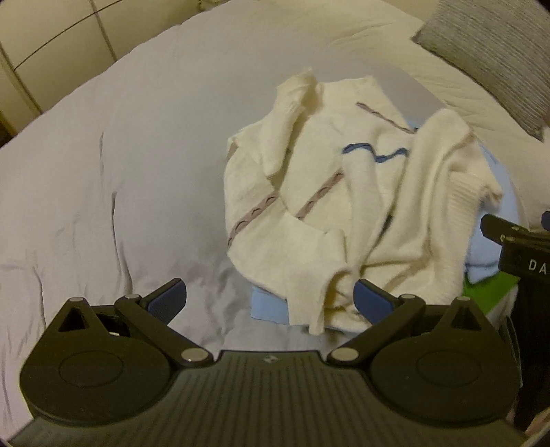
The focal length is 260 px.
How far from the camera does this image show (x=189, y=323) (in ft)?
1.106

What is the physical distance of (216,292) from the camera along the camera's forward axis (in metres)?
0.357

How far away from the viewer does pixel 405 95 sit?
48.1cm

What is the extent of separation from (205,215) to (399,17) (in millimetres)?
1025

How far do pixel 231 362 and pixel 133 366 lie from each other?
0.086 ft

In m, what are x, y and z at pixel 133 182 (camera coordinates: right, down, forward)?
(-0.254, -0.068, 0.412)

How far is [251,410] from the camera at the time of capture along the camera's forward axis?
43 millimetres

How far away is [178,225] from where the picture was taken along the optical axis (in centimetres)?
38.4

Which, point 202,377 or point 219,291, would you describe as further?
point 219,291

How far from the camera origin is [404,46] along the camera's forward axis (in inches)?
23.18

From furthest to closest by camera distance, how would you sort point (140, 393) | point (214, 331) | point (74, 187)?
point (74, 187)
point (214, 331)
point (140, 393)

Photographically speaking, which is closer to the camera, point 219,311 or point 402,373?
point 402,373

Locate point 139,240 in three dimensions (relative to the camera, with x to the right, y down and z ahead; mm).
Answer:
(-217, 33, 375)

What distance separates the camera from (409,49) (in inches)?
22.97

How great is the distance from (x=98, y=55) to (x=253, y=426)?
2.056 meters

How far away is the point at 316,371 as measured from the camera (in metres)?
0.056

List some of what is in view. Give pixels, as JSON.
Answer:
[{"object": "bed", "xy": [103, 172]}, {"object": "cream knit sweater", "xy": [330, 193]}, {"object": "light blue garment", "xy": [268, 306]}]

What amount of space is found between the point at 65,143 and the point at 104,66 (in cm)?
136.2
